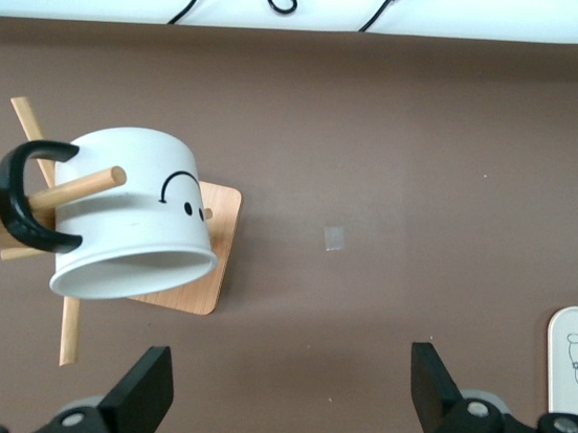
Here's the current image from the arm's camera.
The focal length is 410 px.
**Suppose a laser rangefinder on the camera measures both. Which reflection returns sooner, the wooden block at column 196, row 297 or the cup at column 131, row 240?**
the cup

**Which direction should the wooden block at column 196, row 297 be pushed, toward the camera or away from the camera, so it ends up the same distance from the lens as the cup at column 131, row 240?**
toward the camera

